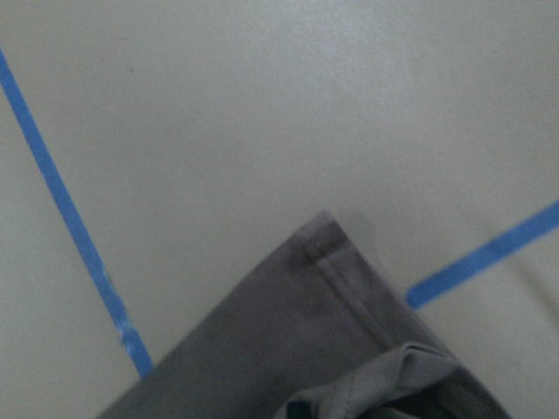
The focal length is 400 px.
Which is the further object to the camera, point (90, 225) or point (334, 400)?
point (90, 225)

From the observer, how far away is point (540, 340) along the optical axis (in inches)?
7.30

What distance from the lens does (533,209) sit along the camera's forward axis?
0.20 metres

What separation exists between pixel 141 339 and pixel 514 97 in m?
0.24

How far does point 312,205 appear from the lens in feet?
0.71

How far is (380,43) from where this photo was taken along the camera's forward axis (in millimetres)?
221

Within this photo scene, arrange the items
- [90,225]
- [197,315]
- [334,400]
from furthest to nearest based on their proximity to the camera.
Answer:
[90,225] → [197,315] → [334,400]

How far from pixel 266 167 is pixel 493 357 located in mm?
147

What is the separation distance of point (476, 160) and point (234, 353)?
16.1 cm

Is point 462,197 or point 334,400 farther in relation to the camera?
point 462,197

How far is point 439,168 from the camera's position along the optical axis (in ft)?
0.68

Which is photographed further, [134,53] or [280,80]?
[134,53]

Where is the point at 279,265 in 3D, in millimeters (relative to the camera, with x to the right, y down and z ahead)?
(-1, 31, 217)

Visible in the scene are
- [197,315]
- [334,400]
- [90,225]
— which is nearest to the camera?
[334,400]

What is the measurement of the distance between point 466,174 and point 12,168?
10.74 inches

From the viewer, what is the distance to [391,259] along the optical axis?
0.20 meters

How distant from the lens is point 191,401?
21.7 centimetres

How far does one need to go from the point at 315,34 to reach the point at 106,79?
133 millimetres

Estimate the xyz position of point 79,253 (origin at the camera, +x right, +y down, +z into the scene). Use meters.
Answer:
(-0.121, 0.027, 0.243)

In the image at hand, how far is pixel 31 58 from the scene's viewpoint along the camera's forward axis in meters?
0.27

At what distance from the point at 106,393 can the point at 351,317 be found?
14.5cm

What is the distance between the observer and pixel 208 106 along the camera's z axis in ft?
0.78

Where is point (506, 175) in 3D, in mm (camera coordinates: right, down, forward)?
(112, -17, 201)
